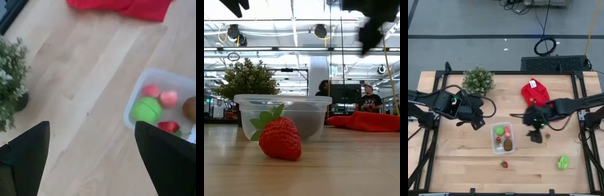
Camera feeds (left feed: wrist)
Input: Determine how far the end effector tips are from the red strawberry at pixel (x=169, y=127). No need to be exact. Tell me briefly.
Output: About 261 mm.
